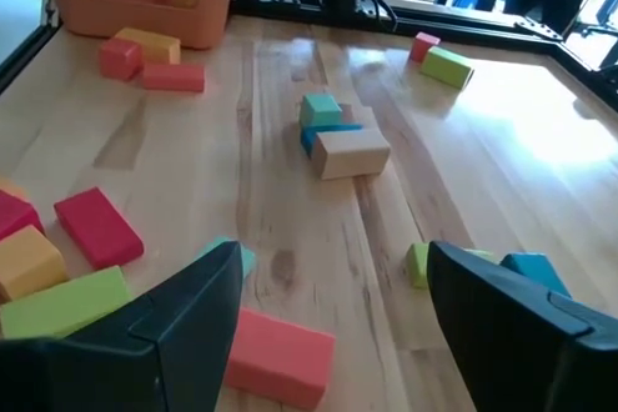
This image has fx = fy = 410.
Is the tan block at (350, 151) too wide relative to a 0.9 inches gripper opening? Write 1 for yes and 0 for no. 1
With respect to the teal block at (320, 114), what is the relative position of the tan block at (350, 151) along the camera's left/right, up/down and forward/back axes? Right: 0.9 inches / down: 1.5 inches / back: 1.4 inches
